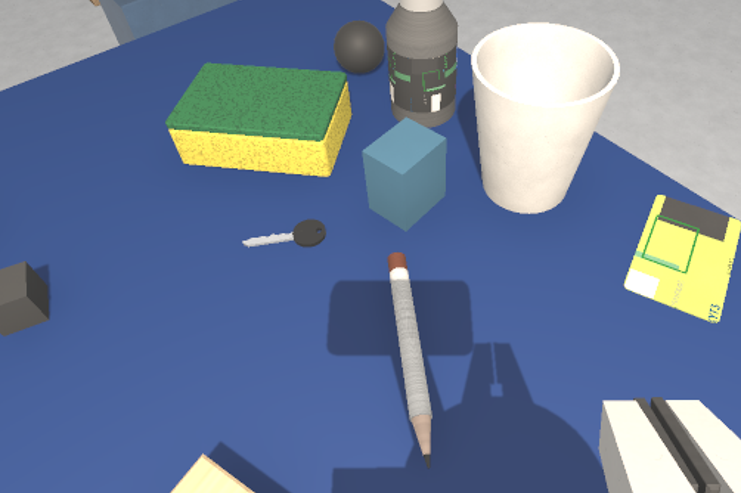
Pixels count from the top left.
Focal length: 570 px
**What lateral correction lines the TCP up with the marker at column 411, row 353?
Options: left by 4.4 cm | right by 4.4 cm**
left by 4.4 cm

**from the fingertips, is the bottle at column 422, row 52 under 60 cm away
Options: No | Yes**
Yes

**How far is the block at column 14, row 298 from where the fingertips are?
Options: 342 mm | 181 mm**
342 mm

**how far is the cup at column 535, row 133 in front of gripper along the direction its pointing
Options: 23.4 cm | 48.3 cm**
23.4 cm

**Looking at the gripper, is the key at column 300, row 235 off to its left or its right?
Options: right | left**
left

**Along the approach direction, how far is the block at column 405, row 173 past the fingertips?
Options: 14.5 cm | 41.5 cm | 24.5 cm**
24.5 cm

